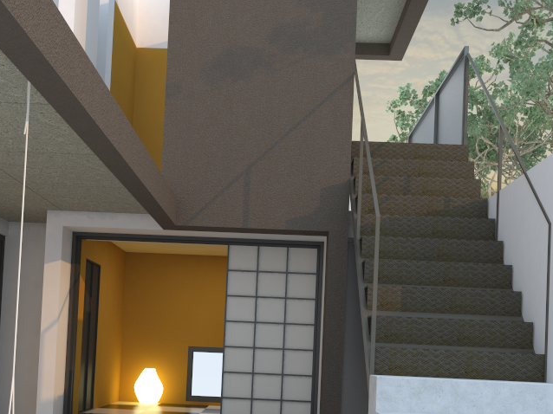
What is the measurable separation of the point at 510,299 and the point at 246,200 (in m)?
2.63

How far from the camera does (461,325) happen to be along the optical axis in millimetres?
5244

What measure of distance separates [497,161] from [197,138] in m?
7.92

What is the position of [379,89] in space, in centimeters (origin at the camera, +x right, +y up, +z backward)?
(259, 292, -2011)

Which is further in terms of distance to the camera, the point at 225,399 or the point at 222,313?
the point at 222,313

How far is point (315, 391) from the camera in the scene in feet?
24.5

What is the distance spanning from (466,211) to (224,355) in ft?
9.10

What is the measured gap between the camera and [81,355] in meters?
8.13

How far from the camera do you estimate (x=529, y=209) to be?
5.59 metres

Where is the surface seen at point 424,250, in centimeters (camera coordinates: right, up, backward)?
(117, -35, -610)

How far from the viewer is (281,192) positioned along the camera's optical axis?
7.16m

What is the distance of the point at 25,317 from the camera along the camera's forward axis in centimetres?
805

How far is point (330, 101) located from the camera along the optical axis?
7323mm

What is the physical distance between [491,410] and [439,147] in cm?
344

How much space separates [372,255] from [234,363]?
2.28 m

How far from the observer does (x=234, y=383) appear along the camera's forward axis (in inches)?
299

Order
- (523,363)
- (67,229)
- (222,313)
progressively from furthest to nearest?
1. (222,313)
2. (67,229)
3. (523,363)

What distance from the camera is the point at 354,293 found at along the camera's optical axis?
741cm

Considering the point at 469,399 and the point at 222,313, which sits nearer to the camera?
the point at 469,399

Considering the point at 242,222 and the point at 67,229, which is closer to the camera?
the point at 242,222

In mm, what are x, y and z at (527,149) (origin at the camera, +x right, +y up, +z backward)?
(4366, 974, -13784)

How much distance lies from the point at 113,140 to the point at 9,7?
172 centimetres

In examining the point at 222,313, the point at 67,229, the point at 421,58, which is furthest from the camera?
the point at 421,58
